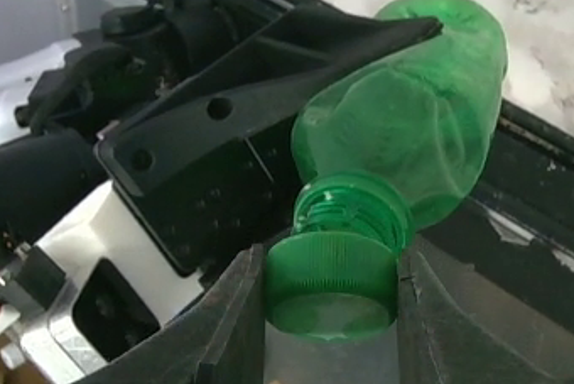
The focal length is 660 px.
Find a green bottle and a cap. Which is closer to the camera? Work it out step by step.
Green bottle: at (392, 141), depth ≈ 19.1 cm
Cap: at (330, 279), depth ≈ 13.0 cm
Compare the depths: 13.0 < 19.1
Closer to the camera: cap
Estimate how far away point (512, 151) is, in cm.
46.9
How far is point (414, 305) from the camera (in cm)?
10.6
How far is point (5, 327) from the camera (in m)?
0.232
